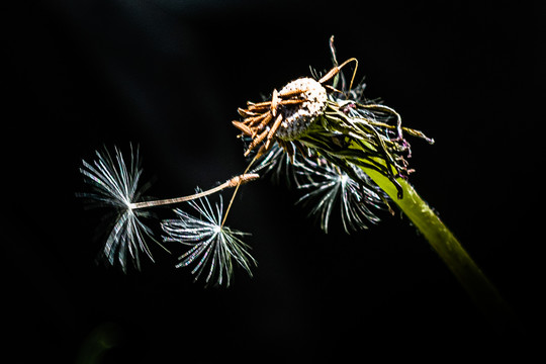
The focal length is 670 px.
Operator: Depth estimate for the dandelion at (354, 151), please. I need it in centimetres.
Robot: 5.5
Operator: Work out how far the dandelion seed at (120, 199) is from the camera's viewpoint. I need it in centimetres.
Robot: 6.1
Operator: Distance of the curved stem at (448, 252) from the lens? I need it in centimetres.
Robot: 6.1
